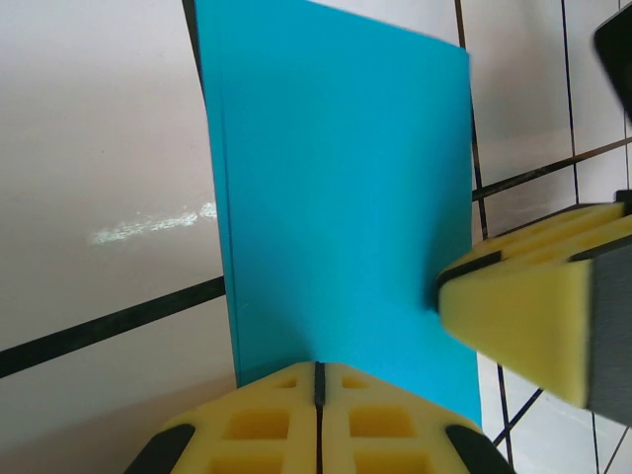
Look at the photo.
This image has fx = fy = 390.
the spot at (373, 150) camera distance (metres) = 0.11
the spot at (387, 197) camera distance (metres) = 0.11
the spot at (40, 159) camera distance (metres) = 0.06
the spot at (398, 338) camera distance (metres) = 0.12
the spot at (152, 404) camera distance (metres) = 0.07
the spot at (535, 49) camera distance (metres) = 0.17
